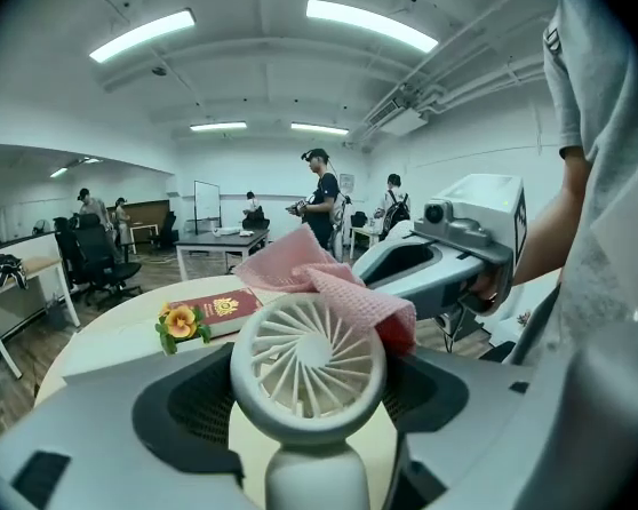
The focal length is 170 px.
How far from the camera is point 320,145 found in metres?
4.439

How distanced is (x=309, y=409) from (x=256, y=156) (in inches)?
208.09

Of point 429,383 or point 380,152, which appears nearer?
point 429,383

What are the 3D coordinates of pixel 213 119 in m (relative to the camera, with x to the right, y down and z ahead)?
(-2.456, -3.277, 3.072)

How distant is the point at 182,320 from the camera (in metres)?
0.264

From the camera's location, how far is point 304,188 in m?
4.700

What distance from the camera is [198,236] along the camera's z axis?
1.803 metres

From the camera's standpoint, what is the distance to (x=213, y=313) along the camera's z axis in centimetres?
41.5

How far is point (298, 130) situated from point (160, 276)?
454.6 cm

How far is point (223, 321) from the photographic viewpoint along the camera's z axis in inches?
15.41

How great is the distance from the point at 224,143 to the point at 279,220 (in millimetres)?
2712

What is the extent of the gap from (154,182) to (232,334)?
5716 millimetres

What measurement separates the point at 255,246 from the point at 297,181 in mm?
2755

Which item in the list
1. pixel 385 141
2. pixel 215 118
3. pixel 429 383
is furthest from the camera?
pixel 385 141

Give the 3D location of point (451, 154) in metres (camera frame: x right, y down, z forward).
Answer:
(2.160, -1.616, 2.236)

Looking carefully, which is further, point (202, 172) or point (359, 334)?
point (202, 172)

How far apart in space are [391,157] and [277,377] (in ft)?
15.766

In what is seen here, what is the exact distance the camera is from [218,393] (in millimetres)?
73

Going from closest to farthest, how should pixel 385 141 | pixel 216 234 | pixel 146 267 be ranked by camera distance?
pixel 216 234
pixel 146 267
pixel 385 141

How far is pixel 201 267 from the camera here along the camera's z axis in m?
2.929

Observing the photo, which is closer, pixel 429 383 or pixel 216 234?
pixel 429 383

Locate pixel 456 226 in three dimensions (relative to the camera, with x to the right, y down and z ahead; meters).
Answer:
(0.121, -0.025, 0.130)

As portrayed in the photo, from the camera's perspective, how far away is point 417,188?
10.091ft
